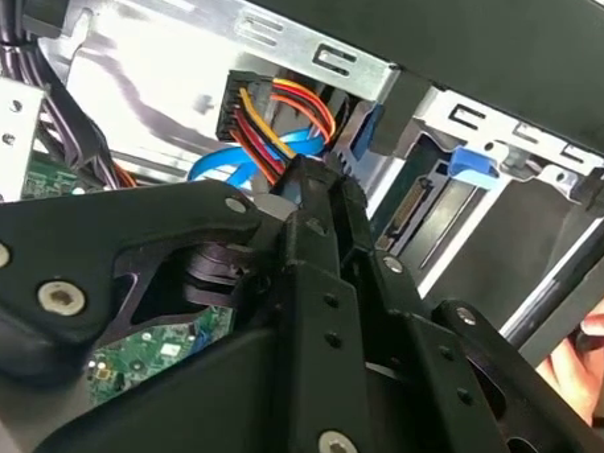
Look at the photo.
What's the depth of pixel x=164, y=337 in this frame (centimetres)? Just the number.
40
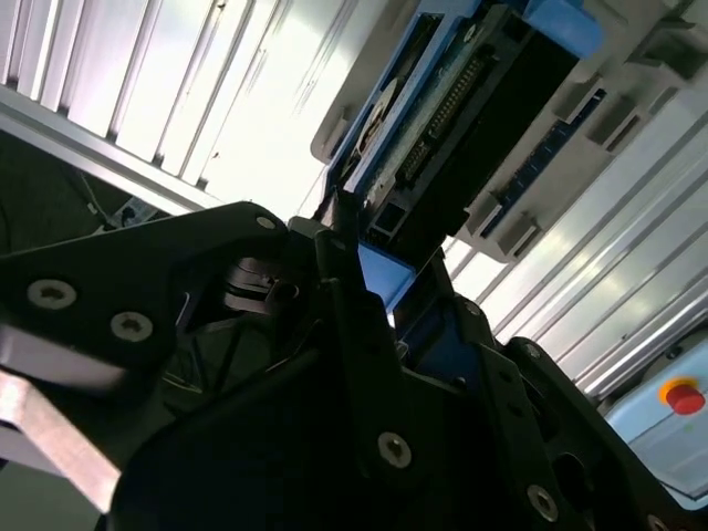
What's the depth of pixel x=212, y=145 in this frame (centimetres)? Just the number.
36
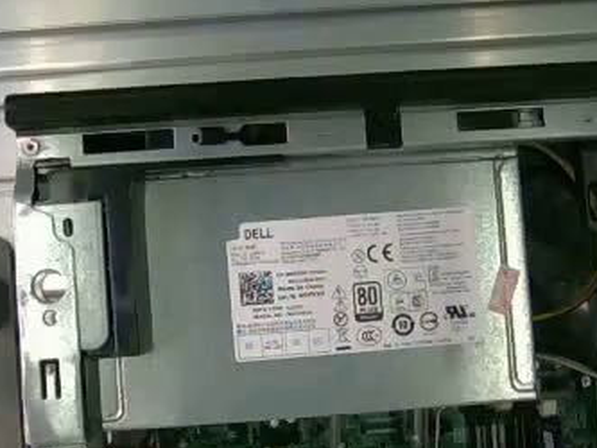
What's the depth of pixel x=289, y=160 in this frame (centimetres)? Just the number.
22
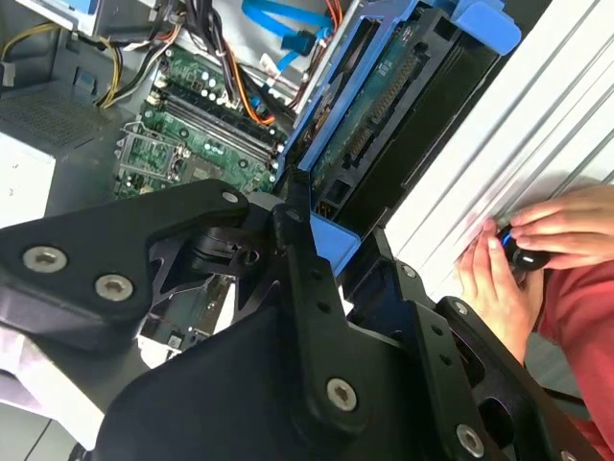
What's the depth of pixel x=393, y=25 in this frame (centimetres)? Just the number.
13
